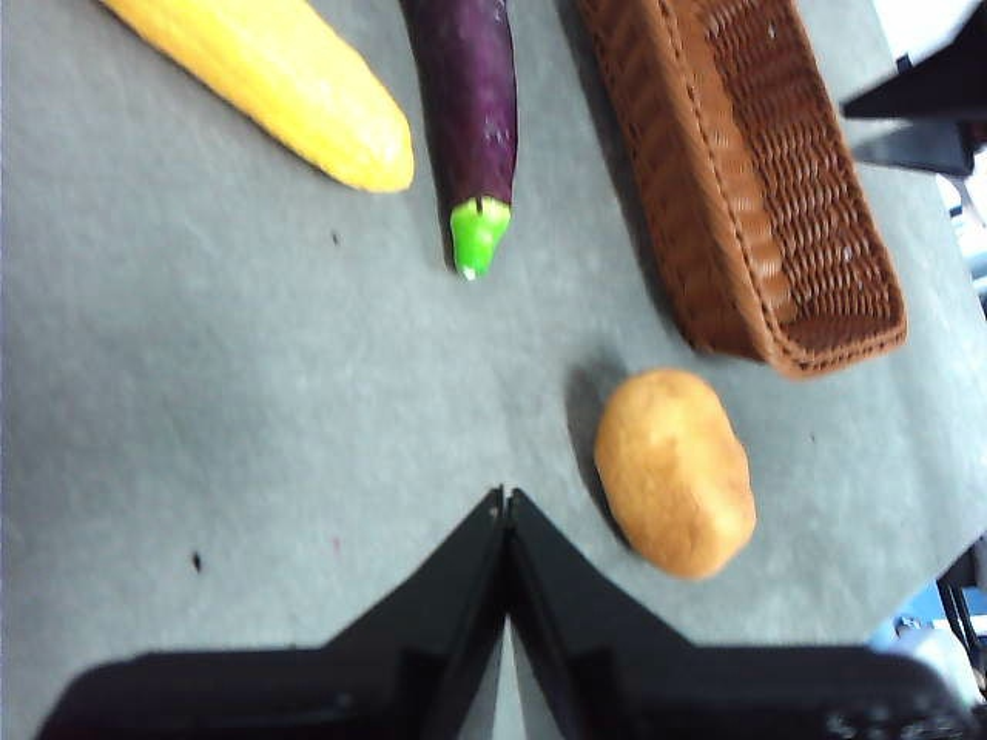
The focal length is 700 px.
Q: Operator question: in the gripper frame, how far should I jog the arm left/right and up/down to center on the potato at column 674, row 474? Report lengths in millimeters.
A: 67 right, then 64 down
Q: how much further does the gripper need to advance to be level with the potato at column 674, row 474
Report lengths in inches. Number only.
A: 5.1
